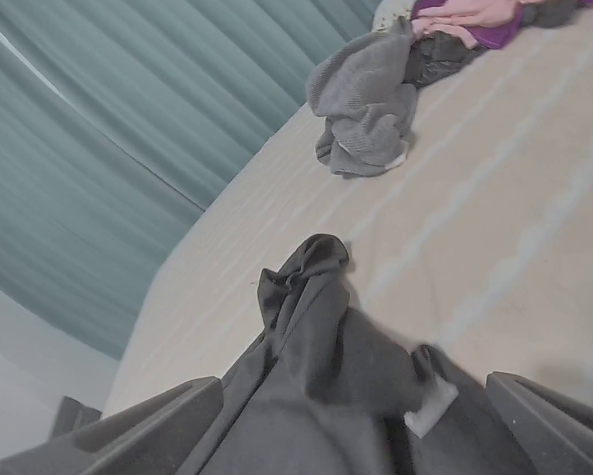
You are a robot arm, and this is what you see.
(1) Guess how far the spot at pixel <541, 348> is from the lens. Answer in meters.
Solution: 0.104 m
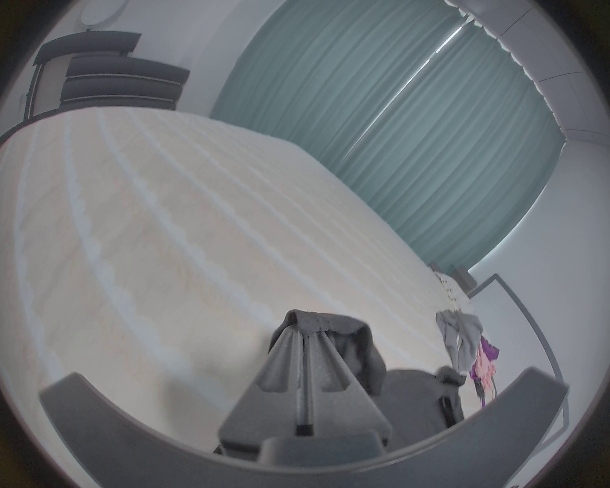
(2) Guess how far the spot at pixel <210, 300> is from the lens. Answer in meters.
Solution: 0.120 m
